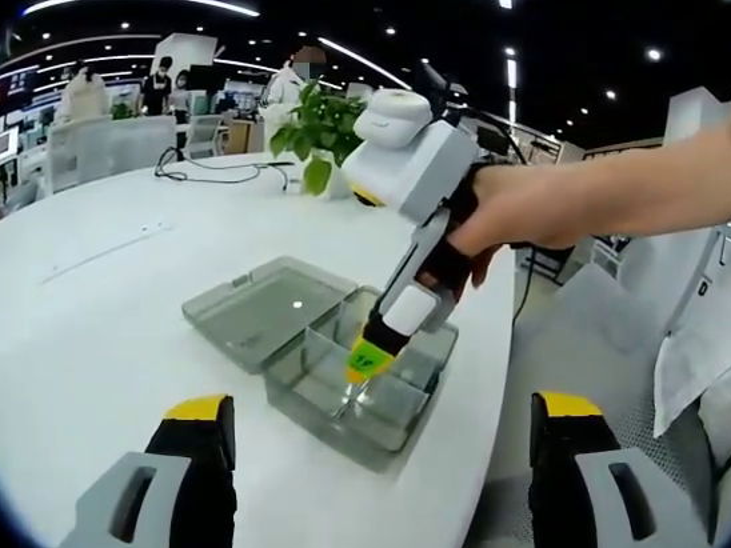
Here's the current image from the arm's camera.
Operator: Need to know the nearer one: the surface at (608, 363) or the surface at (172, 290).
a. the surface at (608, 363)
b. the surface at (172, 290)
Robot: a.
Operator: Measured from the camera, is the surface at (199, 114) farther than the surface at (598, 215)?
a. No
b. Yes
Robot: b.
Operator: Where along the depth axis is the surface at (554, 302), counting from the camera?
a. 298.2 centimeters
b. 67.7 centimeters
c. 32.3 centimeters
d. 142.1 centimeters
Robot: c.
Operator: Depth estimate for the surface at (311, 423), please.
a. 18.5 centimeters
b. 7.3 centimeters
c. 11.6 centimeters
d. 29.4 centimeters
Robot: a.
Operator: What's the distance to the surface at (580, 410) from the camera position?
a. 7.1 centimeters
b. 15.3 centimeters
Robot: a.
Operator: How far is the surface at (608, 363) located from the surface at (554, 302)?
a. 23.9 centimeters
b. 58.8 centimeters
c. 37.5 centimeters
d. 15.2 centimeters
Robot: d.
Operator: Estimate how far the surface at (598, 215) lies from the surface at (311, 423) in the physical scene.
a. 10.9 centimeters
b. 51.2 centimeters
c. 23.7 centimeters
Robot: c.
